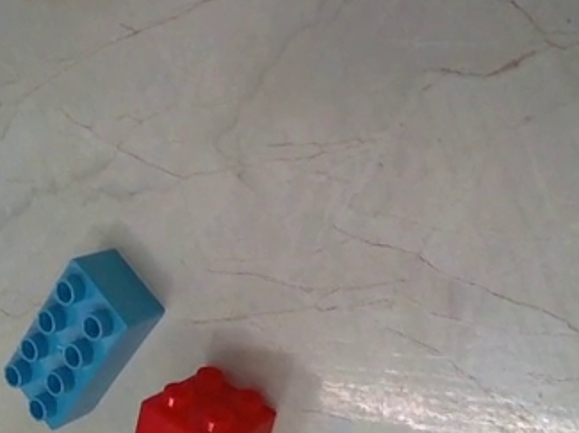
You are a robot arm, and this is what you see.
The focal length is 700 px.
To fit around the blue lego near column 100, row 310, the fingers should spread 4 cm.
The estimate for the length of the blue lego near column 100, row 310 is 6 cm.
